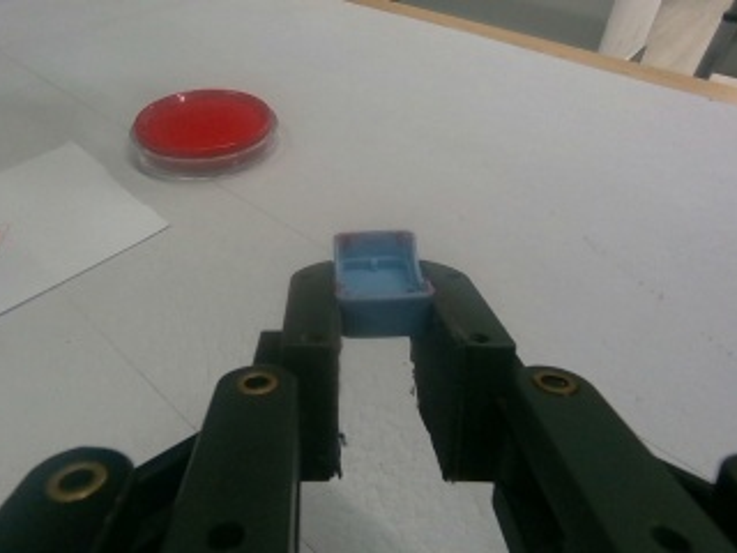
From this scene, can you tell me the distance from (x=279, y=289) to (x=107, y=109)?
20.2cm

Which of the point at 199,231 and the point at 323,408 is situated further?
the point at 199,231

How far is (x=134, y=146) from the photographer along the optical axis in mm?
276

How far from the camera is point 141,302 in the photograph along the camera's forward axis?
0.19 m

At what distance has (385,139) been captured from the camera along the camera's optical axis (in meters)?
0.29

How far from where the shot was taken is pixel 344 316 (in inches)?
3.57

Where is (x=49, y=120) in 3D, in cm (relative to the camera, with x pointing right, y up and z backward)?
(-19.5, 9.5, -29.1)

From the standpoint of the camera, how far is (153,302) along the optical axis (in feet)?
0.62

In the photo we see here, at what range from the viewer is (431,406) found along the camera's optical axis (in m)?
0.09

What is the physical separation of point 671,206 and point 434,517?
205 millimetres

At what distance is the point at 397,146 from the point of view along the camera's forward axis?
0.29m

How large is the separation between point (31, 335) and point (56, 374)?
0.02 m

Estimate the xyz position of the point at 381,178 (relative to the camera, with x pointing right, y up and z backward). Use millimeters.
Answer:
(6, 51, -265)

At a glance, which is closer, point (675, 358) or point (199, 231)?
point (675, 358)

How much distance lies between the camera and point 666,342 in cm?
19.3

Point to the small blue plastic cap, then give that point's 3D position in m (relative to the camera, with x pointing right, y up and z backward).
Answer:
(376, 279), at (0.001, -0.001, -0.097)

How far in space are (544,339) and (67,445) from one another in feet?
0.54

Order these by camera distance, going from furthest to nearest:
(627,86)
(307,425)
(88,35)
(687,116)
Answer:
(88,35) > (627,86) > (687,116) > (307,425)
